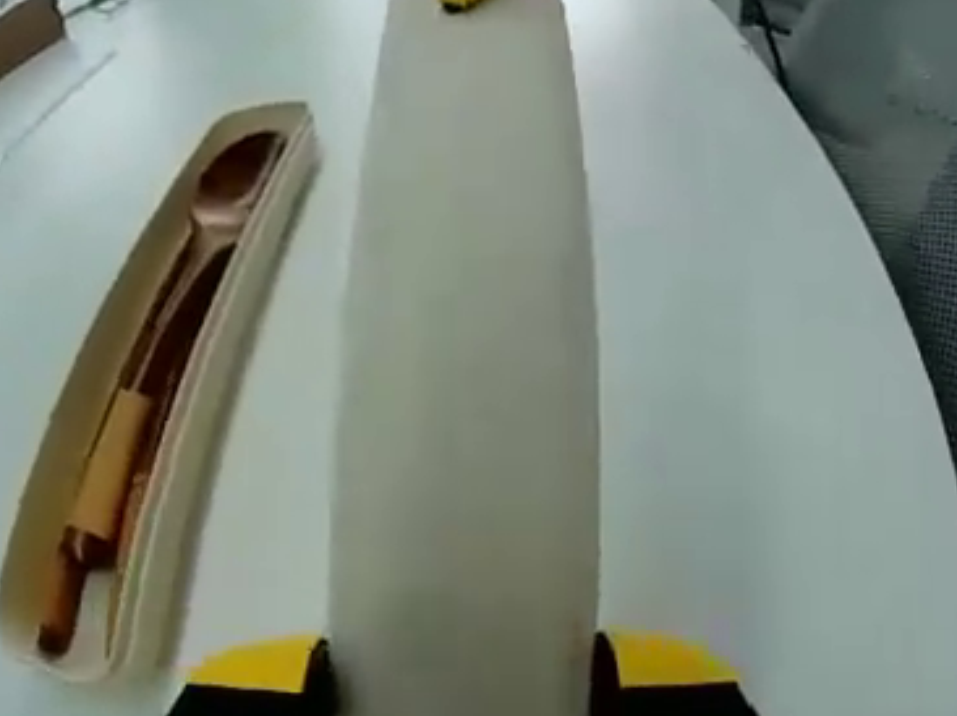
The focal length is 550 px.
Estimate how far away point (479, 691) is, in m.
0.093
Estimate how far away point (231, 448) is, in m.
0.153
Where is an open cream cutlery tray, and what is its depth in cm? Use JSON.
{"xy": [158, 406], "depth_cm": 15.0}
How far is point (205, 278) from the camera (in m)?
0.175
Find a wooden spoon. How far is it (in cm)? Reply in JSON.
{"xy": [228, 199], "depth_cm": 18.9}
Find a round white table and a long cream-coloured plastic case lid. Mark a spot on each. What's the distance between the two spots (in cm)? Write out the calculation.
Round white table: pixel (762, 406), depth: about 15.8 cm
Long cream-coloured plastic case lid: pixel (458, 406), depth: about 10.2 cm
Gap in the image plane: about 9.2 cm
Depth gap = 15.8 - 10.2 = 5.6 cm
Straight-line distance = sqrt(gap in the image plane^2 + depth gap^2) = sqrt(9.2^2 + 5.6^2) = 10.8 cm
